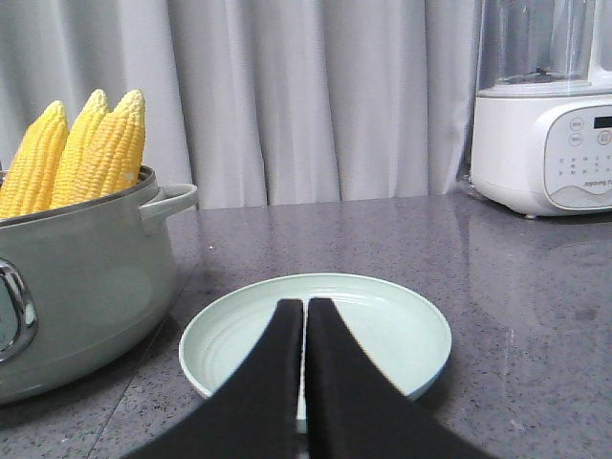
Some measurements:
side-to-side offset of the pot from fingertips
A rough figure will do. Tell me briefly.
For the pot: 15 cm left.

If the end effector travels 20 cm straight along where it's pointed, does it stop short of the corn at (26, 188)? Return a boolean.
True

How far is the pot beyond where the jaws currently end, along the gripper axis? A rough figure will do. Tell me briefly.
Approx. 19 cm.

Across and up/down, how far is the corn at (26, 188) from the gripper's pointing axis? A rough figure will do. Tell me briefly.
Move the gripper 25 cm left and 6 cm down.

